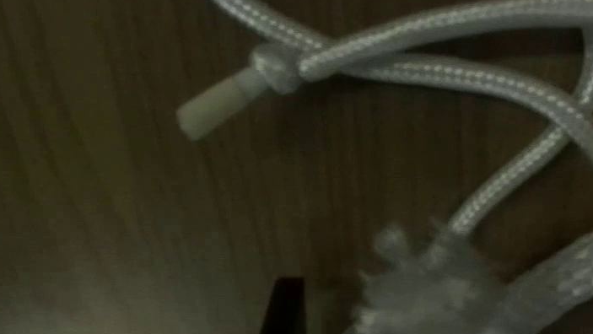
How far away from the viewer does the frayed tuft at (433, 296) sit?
approximately 12.5 cm

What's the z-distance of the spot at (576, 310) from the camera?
approximately 16.0 cm

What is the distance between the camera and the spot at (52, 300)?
approximately 18.6 cm

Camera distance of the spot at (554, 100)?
approximately 13.9 cm

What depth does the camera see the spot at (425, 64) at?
approximately 14.3 cm

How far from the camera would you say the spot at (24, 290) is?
approximately 18.7 cm

